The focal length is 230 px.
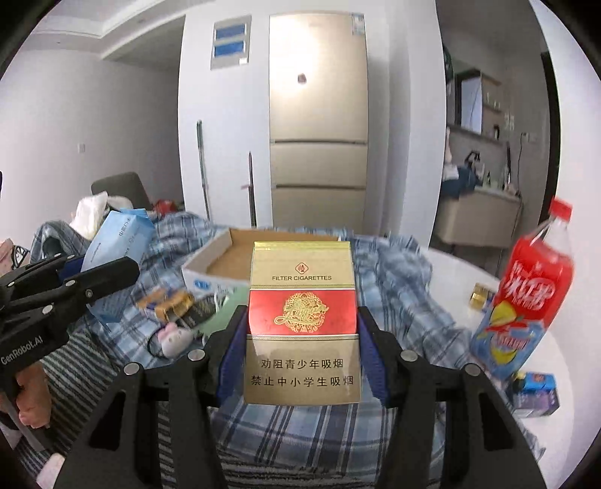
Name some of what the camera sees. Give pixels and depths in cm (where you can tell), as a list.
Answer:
- white table (451, 271): 41.0 cm
- open cardboard box (240, 256): 45.1 cm
- tall beige fridge (319, 143): 109.9 cm
- blue pack (120, 241): 11.1 cm
- small blue box (535, 391)
- red soda bottle (526, 293)

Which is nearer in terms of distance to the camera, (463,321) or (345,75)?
(463,321)

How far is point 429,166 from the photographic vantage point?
3.729ft

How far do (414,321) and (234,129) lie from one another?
1773 mm

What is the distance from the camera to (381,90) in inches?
52.37

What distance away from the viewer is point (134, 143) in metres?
2.260

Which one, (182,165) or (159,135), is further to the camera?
(159,135)

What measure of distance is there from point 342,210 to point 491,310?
1.089 meters

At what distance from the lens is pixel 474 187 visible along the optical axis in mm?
1093

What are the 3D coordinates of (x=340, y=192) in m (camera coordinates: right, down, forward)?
(0.219, -0.316, 1.202)

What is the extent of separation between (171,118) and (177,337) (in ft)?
12.661

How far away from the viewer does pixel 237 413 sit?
17.3 cm

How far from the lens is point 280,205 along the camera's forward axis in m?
1.276

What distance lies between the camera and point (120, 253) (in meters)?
0.110

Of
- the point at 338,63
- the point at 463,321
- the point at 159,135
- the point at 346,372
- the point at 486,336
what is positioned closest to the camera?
the point at 346,372

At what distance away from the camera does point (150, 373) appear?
62mm

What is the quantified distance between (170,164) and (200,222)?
129.23 inches

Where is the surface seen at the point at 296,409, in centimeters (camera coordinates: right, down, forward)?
(-0.3, 15.0, 18.2)
